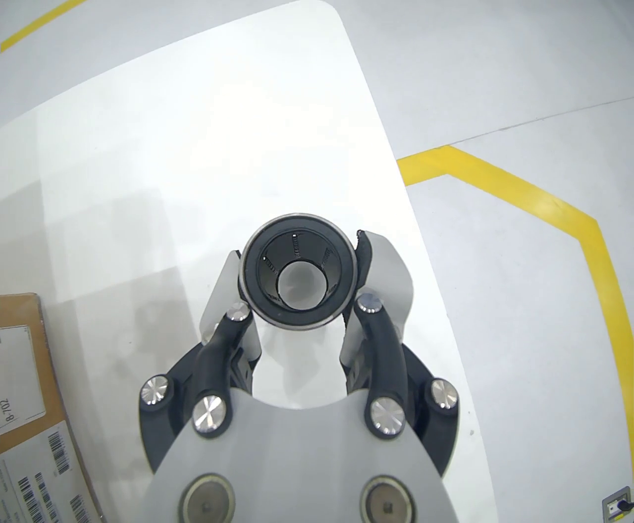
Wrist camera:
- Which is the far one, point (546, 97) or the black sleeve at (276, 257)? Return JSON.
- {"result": "point (546, 97)"}
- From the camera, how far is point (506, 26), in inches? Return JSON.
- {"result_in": 33.6}
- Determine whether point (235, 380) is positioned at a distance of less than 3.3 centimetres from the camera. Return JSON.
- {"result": false}
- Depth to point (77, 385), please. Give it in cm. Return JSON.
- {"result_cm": 18.6}
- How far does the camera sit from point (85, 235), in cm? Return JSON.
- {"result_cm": 19.6}
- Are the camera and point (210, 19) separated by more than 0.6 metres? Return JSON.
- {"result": true}
